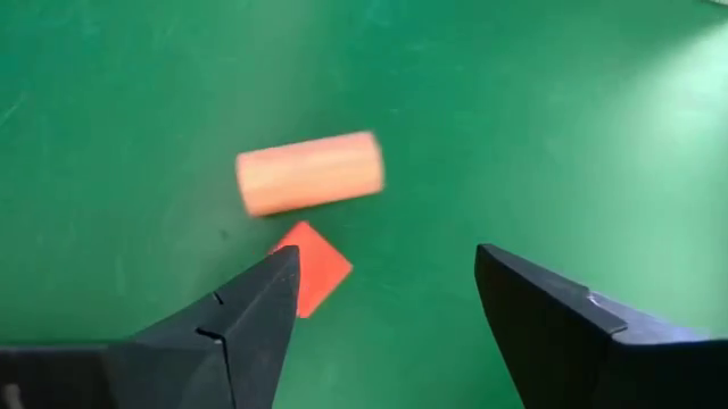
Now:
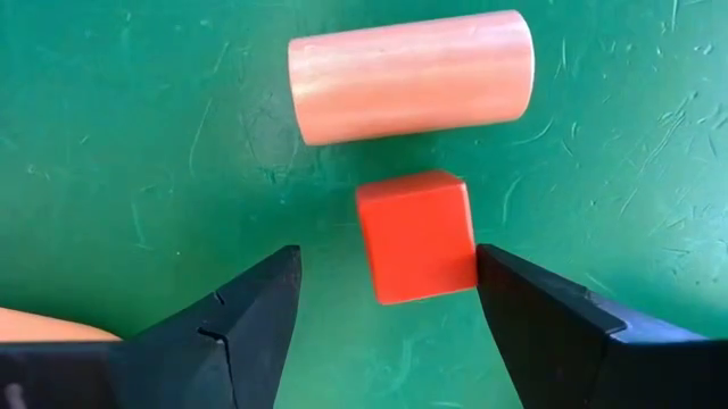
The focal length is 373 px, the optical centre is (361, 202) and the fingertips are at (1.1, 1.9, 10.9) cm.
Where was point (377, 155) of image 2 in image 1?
[294, 219]
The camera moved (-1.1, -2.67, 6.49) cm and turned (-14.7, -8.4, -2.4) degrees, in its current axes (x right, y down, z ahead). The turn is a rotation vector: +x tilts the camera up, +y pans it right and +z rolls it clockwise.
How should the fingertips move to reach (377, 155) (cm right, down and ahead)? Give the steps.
Match in image 1: (294, 219)
Lens distortion: small
Corrected for the turn = (294, 219) rotated by (14.7, 8.4, 2.4) degrees = (350, 121)
Parallax in y = 121 - 155 = -34 px
Pixels from centre = 121 - 202 = -81 px
Depth = (focal length * move down - pixels from centre * move ahead) / parallax = (373 * (-2.67) - (-81) * 6.49) / (-34) = (-995.91 - (-525.69)) / (-34) = -470.22 / (-34) = 13.8 cm
Right of the camera = (x - centre x) * depth / focal length = (377 - 361) * 13.8 / 373 = 0.6 cm
Down from the camera = (y - centre y) * depth / focal length = (155 - 202) * 13.8 / 373 = -1.7 cm
From the fingertips = (right, down, depth) - fingertips = (0.6, -1.7, 13.8) - (1.1, 1.9, 10.9) = (-0.5, -3.6, 2.9) cm
Between the fingers? no
